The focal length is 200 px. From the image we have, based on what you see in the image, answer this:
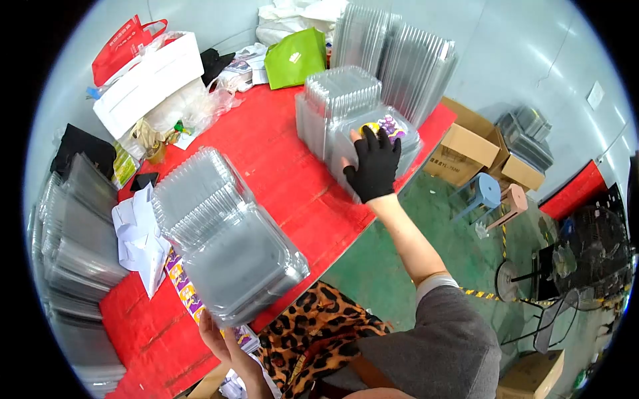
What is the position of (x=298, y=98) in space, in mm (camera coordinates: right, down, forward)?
(-94, -282, 502)

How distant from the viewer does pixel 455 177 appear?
1796mm

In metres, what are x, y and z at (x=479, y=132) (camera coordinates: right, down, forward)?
(1.521, -0.721, 1.633)

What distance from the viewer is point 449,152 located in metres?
1.54

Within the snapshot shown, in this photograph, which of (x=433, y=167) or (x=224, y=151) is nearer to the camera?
(x=224, y=151)

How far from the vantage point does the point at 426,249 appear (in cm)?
38.5

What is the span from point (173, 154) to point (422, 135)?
0.99 m

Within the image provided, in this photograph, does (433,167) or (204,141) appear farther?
(433,167)

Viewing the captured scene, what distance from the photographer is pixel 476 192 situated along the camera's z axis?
1.36 meters

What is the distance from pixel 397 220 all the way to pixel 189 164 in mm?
428

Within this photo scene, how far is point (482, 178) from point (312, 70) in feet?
4.79

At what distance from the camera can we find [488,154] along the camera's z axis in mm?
1376

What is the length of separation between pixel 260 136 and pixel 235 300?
55.6 centimetres

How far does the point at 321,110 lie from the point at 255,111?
41.7cm

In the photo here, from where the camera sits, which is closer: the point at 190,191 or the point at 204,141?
the point at 190,191

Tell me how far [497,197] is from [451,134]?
66.8 centimetres

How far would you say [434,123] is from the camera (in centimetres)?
74.5

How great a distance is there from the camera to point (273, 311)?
1.315 ft

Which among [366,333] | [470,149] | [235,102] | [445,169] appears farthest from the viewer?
[445,169]

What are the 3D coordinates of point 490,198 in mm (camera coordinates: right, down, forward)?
(1293, -32, 1309)

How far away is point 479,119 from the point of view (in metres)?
1.48

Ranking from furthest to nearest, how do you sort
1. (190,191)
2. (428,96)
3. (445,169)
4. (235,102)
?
(445,169)
(235,102)
(428,96)
(190,191)

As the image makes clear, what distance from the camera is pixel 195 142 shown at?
641mm
